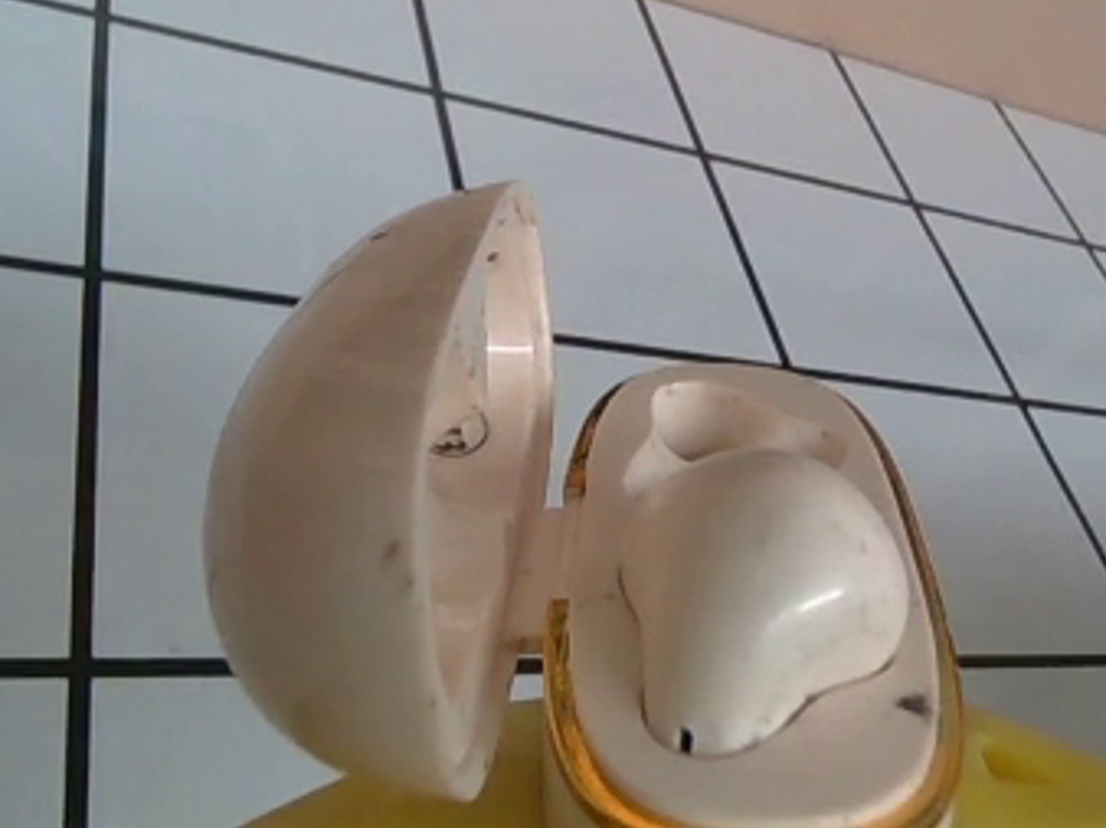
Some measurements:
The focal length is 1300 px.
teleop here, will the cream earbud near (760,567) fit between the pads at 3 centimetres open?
Yes.

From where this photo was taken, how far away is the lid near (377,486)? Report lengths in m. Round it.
About 0.06 metres.

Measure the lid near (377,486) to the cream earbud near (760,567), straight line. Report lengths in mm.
About 19 millimetres.

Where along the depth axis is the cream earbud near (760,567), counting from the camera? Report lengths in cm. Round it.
About 6 centimetres.

